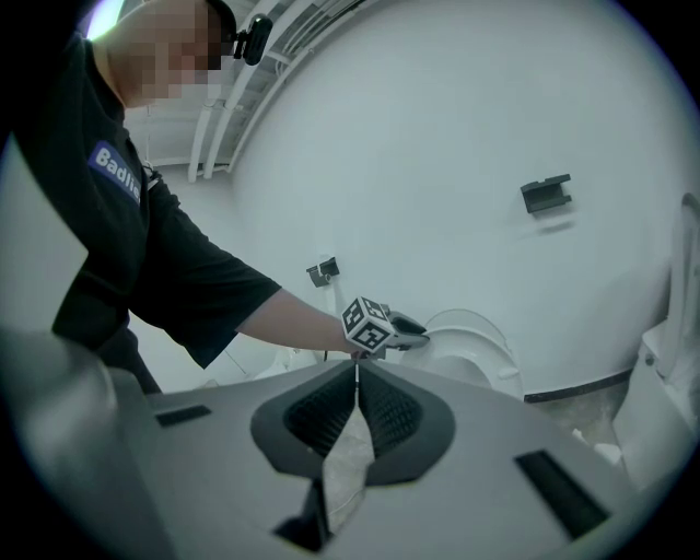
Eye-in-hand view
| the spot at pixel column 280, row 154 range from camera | 953 mm |
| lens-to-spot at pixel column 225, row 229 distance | 1391 mm |
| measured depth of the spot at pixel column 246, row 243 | 1522 mm |
